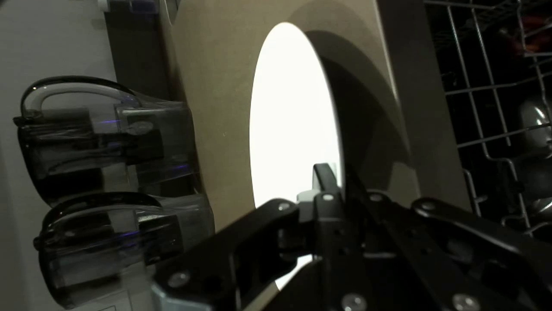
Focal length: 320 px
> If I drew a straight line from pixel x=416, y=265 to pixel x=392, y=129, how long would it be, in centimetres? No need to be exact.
Approx. 10 cm.
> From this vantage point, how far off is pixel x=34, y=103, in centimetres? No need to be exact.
Approx. 48 cm.
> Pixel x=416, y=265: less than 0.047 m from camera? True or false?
False.
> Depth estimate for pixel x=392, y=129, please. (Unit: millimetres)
Approx. 174 mm.
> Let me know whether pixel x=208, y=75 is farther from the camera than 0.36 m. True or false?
True.
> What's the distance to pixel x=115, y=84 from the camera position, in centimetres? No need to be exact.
Approx. 53 cm.
